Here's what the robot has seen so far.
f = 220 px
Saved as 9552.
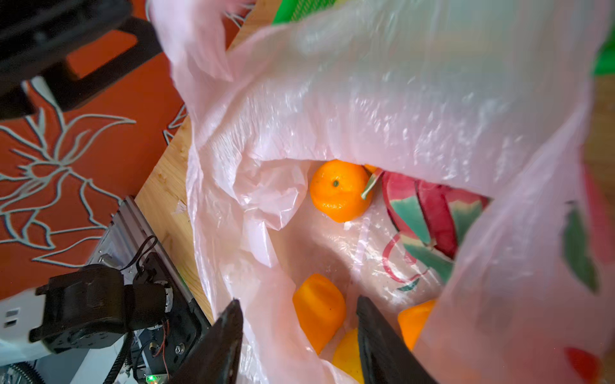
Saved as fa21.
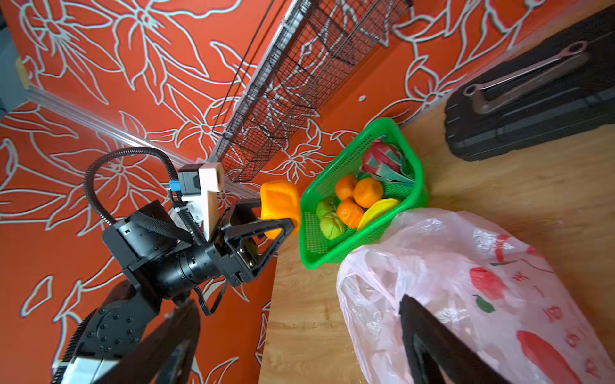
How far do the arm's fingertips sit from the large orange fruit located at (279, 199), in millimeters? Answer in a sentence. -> Right now, the large orange fruit located at (279, 199) is 178 mm from the gripper tips.
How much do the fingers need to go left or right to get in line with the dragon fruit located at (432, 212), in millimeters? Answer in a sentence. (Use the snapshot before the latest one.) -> For the fingers to line up with the dragon fruit located at (432, 212), the hand should shift 107 mm right.
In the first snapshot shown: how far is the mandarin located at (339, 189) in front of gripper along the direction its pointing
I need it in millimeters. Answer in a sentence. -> Along where the gripper points, the separation between its tips and the mandarin located at (339, 189) is 156 mm.
